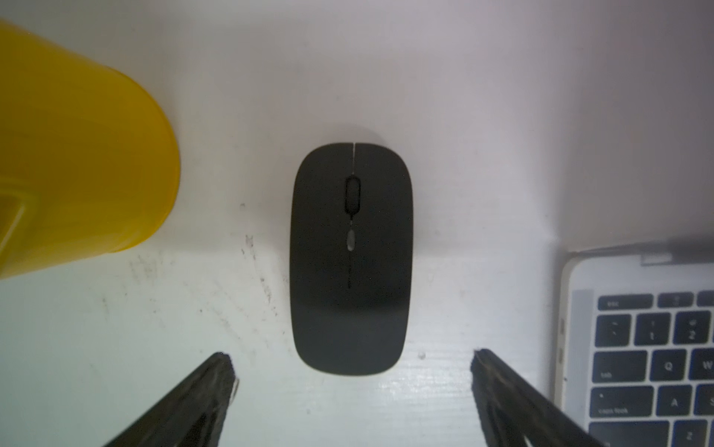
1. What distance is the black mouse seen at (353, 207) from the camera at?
It's roughly 0.114m from the lens.
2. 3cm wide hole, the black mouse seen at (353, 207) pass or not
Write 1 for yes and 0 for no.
0
